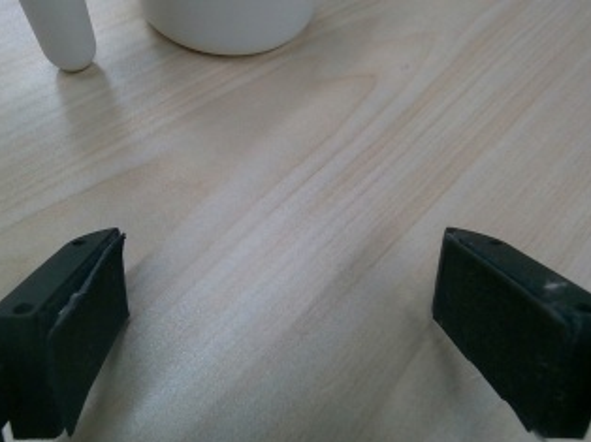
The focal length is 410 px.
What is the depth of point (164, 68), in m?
0.147
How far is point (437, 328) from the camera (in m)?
0.107
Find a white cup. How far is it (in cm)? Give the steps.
Pixel: (223, 27)
Opposite edges: (155, 27), (303, 27)
Span in pixels = 303 − 155 = 148 px
Physical span ≈ 5.5 cm
Depth = focal length × physical span ÷ span in pixels = 410 × 5.5 ÷ 148 = 15.2 cm
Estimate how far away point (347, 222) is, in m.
0.121
